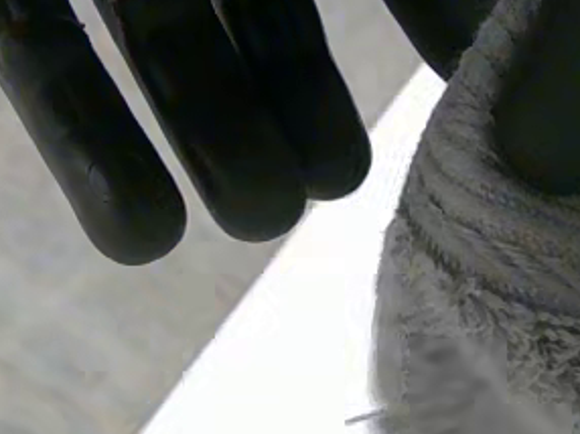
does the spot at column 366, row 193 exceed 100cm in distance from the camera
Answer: no
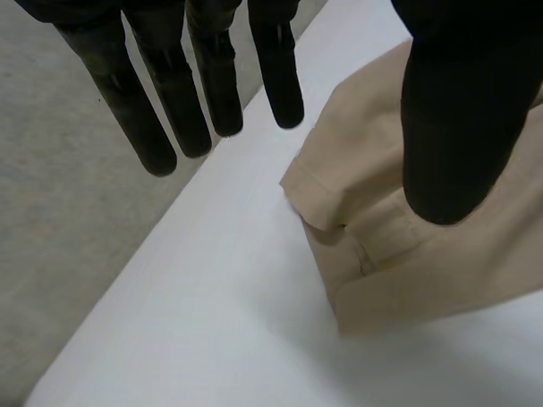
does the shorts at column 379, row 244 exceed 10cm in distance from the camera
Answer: yes
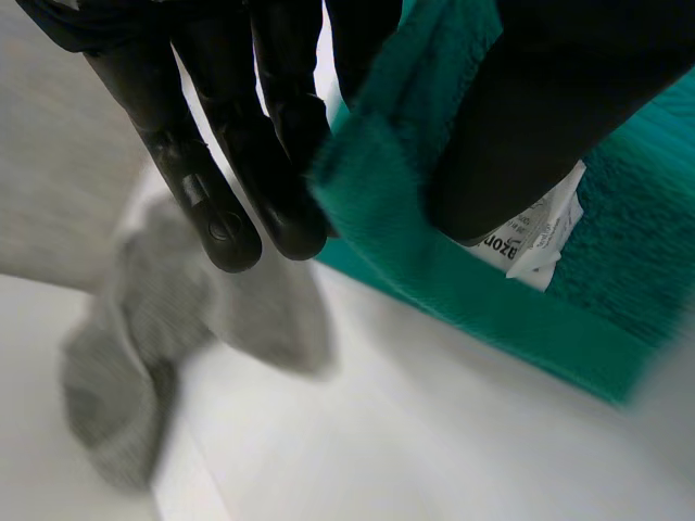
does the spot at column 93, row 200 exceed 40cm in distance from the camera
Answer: yes
